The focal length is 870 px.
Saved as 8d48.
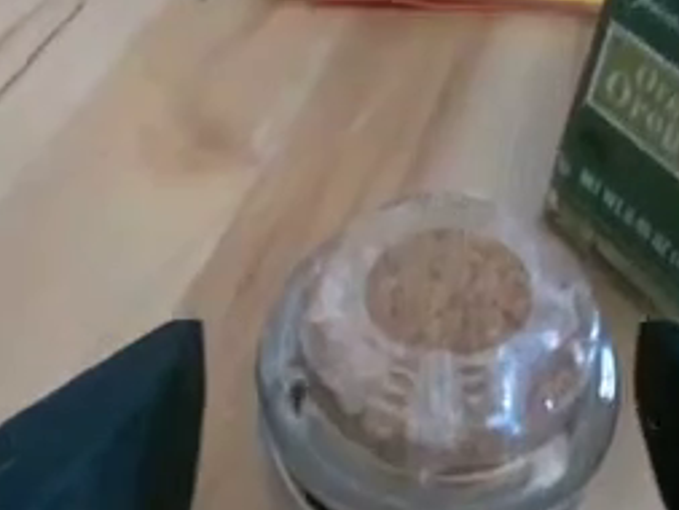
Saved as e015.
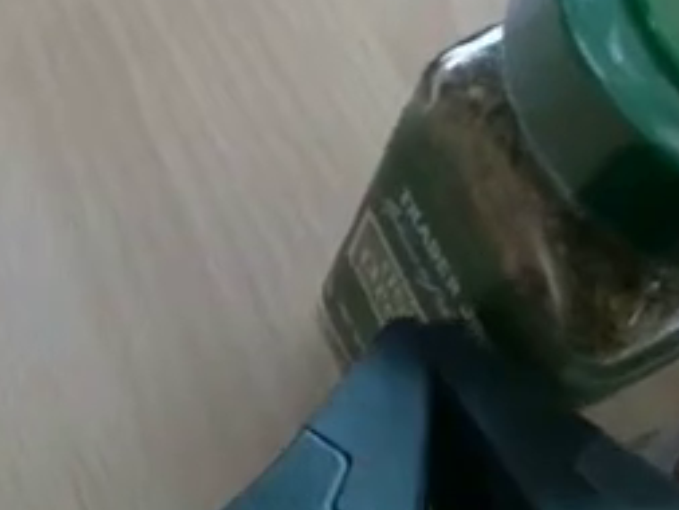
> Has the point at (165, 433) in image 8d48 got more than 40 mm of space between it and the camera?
Yes.
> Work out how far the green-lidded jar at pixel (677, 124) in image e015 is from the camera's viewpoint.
It's 74 mm away.
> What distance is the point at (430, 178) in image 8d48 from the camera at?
I'd estimate 176 mm.
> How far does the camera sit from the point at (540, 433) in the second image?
The camera is 75 mm from the point at (540, 433) in the second image.
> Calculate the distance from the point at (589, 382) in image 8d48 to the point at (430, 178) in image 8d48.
Close to 92 mm.
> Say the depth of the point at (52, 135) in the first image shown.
About 180 mm from the camera.
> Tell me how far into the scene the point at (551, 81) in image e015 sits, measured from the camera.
Looks like 80 mm.
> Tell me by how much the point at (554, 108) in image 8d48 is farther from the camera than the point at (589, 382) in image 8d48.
Just about 100 mm.
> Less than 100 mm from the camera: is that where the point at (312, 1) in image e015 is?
No.
